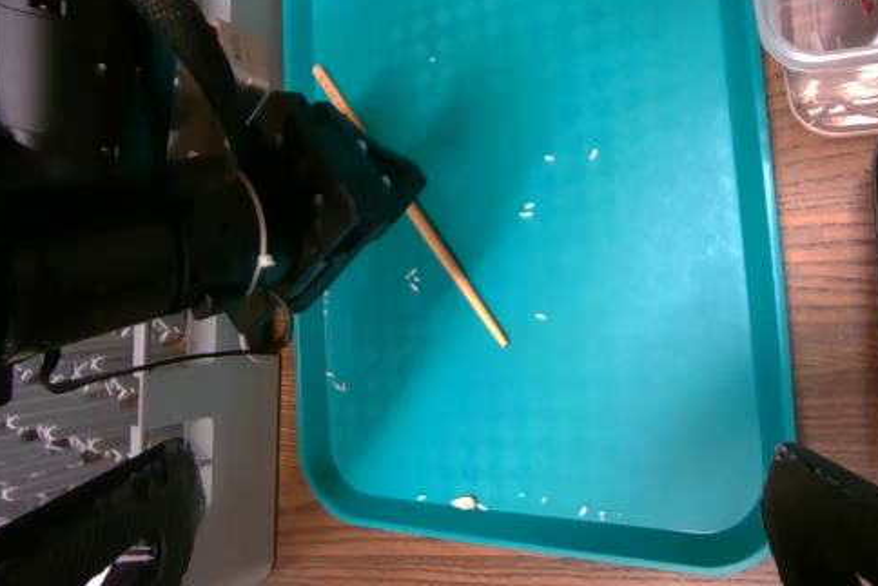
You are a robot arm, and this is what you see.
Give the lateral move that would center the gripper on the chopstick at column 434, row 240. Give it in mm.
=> 30 millimetres left or so.
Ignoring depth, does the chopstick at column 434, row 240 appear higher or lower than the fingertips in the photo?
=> In the photo, the chopstick at column 434, row 240 appears higher than the fingertips.
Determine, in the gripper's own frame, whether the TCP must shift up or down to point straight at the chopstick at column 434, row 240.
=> It's down in the gripper's frame.
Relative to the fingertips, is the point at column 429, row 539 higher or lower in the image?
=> The point at column 429, row 539 is lower in the image.
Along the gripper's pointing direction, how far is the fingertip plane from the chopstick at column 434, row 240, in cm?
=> 26.8 centimetres ahead.
